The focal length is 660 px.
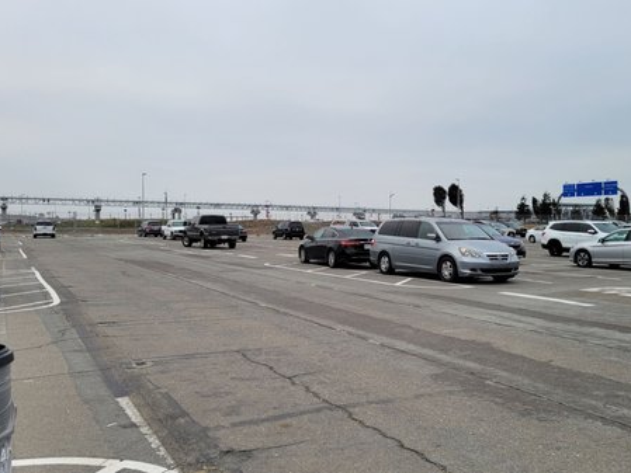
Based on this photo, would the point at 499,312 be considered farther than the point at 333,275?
No

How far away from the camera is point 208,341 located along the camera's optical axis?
28.6ft

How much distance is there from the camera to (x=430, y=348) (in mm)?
8094

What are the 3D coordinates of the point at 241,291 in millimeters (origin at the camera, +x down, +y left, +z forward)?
(1234, 1669, 14900)

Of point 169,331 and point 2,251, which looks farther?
point 2,251

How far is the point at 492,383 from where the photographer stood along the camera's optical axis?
6.32 m

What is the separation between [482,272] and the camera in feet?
54.3

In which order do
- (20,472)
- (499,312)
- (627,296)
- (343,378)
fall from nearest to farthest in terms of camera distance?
(20,472) → (343,378) → (499,312) → (627,296)

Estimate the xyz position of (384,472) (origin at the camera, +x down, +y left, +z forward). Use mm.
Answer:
(1497, -437, 4155)

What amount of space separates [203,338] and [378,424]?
4.32 metres

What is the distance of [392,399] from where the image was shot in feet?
19.1

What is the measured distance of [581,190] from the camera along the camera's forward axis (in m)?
75.8

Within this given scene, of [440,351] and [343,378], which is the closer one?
[343,378]

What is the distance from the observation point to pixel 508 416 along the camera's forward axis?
526 centimetres

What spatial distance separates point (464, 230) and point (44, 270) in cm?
1332

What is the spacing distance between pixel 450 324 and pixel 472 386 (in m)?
3.74

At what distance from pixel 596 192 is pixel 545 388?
244ft

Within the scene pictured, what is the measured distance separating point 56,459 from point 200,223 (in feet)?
114

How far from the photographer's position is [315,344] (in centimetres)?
843

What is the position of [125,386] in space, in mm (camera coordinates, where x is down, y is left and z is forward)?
(1447, 1821, 6428)

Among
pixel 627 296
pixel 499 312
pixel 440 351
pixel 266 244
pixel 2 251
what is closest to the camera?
pixel 440 351

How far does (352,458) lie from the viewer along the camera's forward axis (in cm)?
440

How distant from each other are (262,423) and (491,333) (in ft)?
16.2
